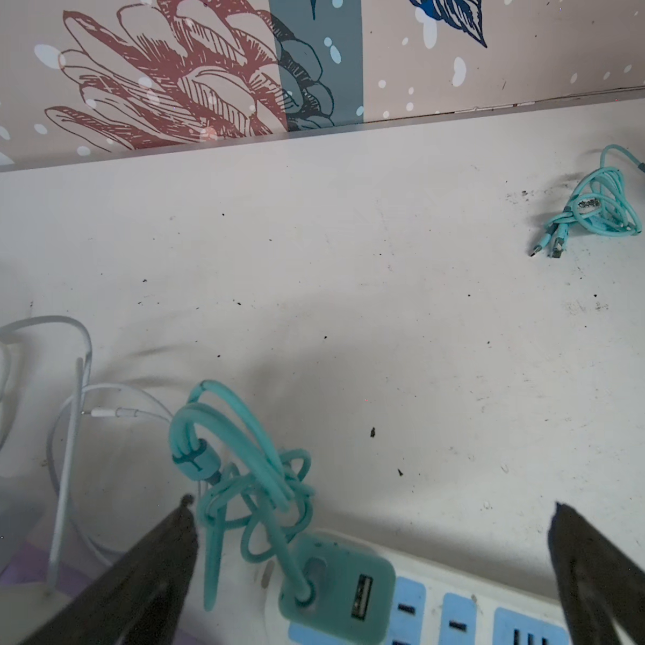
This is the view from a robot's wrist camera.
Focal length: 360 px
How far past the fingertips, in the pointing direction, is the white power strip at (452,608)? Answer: Around 2.9cm forward.
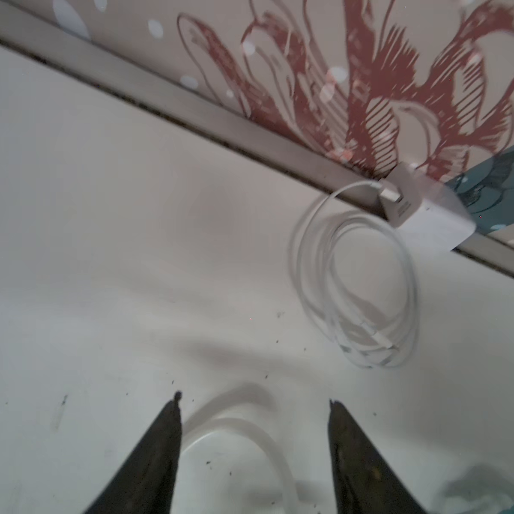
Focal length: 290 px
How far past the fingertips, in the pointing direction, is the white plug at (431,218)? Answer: Around 12.4cm forward.
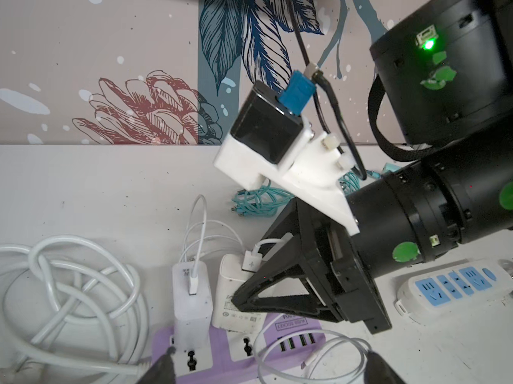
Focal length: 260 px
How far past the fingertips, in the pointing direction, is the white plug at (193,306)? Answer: Around 8.5cm forward.
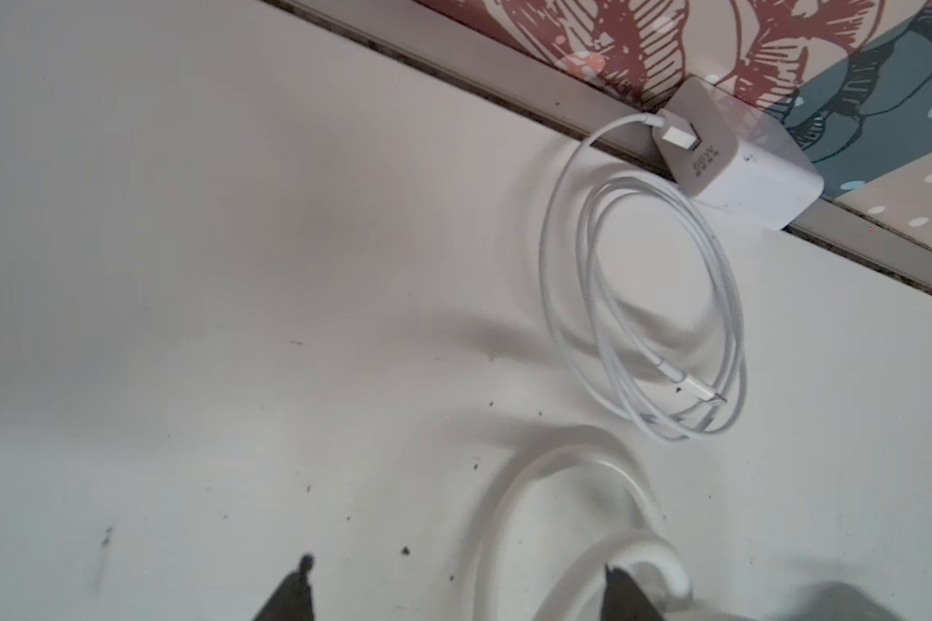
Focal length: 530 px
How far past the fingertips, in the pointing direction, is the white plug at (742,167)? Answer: Around 13.9cm forward.
